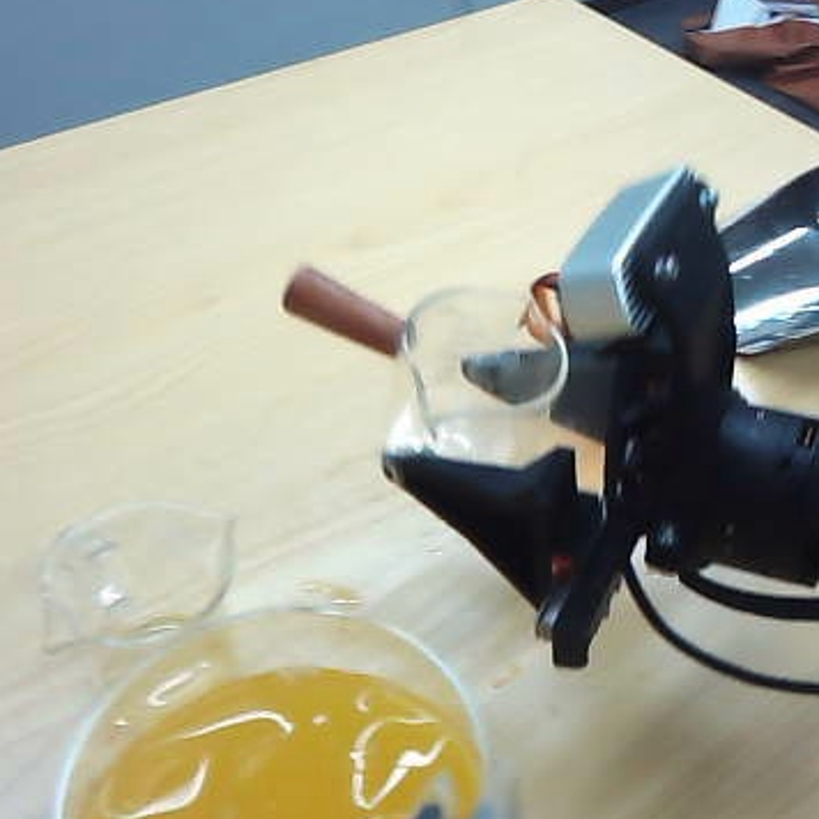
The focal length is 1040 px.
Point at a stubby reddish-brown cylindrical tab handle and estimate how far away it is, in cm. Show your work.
Position in the image: (316, 300)
Endpoints: (287, 284), (401, 334)
Apparent size = sqrt((401 - 287)^2 + (334 - 284)^2) = 124 px
Real size ≈ 4.2 cm
Depth = focal length * real size / apparent size = 1040 * 4.2 / 124 = 35.2 cm
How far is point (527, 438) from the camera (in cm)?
34.5
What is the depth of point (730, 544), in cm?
33.6
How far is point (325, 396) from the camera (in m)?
0.505
